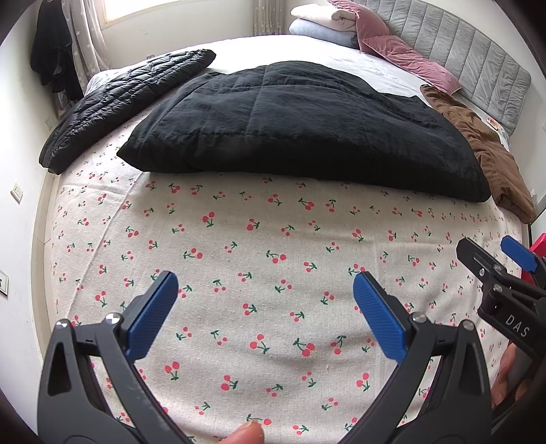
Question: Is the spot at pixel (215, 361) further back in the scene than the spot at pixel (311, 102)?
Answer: no

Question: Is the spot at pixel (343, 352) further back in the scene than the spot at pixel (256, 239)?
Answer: no

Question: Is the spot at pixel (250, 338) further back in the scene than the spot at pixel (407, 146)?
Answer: no

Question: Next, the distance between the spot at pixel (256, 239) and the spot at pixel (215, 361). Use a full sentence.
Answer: Taking depth into account, the spot at pixel (256, 239) and the spot at pixel (215, 361) are 128 mm apart.

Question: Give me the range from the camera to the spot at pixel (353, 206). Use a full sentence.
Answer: From where the picture was taken, the spot at pixel (353, 206) is about 244 mm away.

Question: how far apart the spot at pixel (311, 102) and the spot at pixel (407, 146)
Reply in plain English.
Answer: Straight-line distance, the spot at pixel (311, 102) to the spot at pixel (407, 146): 157 mm.

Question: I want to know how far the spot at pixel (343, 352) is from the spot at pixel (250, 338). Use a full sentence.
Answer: The distance separating the spot at pixel (343, 352) and the spot at pixel (250, 338) is roughly 86 mm.

